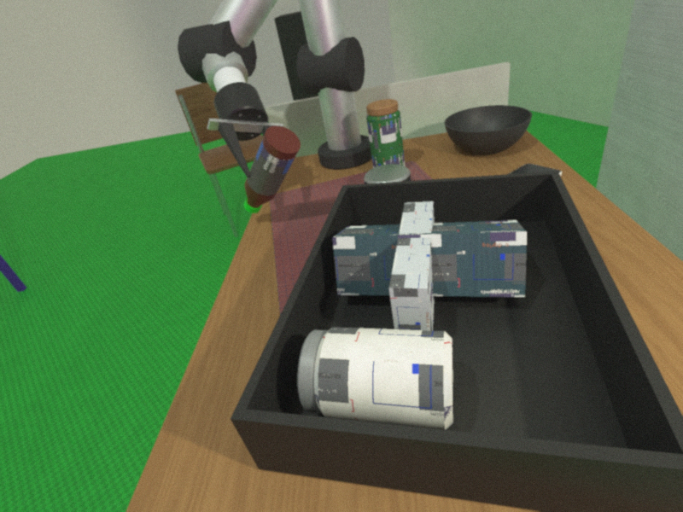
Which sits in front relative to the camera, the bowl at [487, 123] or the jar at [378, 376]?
The jar.
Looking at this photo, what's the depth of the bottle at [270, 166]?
~596 mm.
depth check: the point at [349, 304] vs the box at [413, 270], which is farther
The point at [349, 304].
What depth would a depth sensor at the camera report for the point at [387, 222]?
~624 mm.
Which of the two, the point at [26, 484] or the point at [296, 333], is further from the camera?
The point at [26, 484].
